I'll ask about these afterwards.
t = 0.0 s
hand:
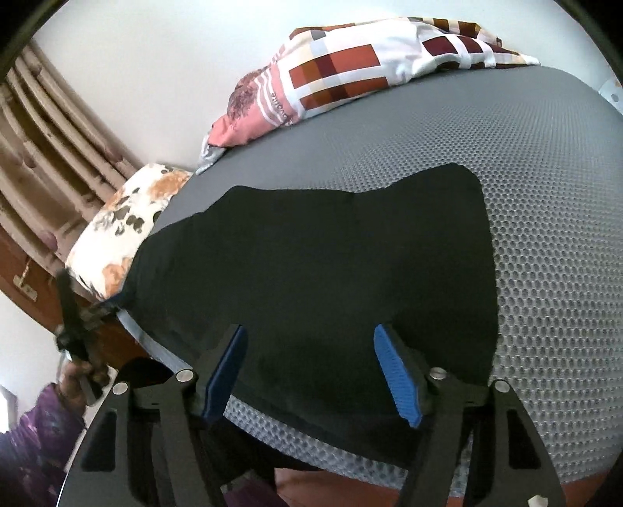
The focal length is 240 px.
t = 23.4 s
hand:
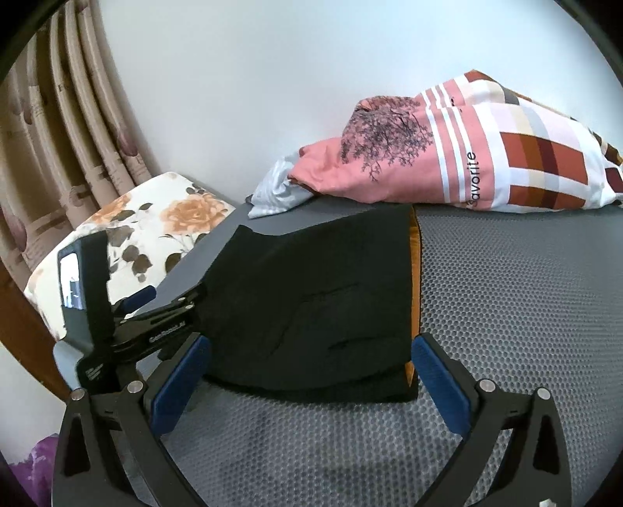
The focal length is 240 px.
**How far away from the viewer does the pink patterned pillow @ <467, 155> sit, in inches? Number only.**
11.6

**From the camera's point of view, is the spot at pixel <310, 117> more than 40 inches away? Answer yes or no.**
no

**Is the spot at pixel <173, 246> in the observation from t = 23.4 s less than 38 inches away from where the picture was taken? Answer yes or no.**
yes

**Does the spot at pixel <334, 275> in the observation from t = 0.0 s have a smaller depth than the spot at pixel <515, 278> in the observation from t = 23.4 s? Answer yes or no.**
yes

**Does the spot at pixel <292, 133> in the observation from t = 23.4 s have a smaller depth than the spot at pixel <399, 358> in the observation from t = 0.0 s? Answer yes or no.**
no

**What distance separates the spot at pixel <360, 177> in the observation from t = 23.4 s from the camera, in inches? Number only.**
16.3

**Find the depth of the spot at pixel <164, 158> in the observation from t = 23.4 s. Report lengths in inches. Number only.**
31.0

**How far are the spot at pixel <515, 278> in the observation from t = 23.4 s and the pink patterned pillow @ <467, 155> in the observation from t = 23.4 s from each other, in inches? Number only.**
8.0

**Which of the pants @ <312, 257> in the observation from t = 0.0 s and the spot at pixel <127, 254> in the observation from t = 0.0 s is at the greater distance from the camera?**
spot at pixel <127, 254> in the observation from t = 0.0 s

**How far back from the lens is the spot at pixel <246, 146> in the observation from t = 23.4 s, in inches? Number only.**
25.3

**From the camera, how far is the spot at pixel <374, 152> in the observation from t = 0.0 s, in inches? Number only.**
9.7

